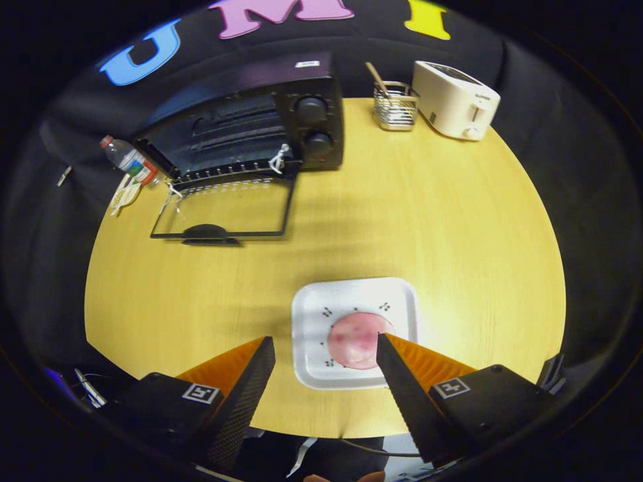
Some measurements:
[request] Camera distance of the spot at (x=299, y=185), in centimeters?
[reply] 35.0cm
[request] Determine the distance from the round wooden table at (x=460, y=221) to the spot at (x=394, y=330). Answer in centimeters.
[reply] 20.8cm
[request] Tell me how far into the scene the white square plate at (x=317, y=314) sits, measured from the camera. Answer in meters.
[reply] 0.263m
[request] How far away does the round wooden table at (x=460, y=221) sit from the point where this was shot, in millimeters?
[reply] 278mm
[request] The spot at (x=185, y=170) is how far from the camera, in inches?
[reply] 14.3in
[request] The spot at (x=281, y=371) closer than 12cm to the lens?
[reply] no
